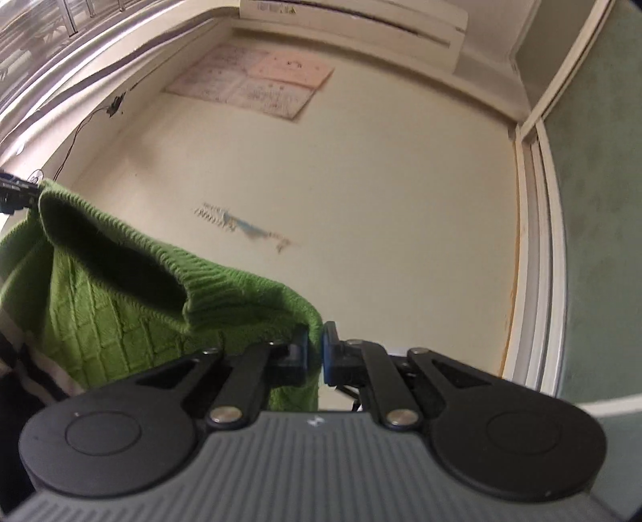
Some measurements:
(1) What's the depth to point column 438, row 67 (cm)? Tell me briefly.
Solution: From the lens, point column 438, row 67 is about 85.4 centimetres away.
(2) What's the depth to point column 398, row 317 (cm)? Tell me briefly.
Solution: From the lens, point column 398, row 317 is about 61.1 centimetres away.
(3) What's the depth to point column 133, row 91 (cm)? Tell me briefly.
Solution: From the lens, point column 133, row 91 is about 74.5 centimetres away.
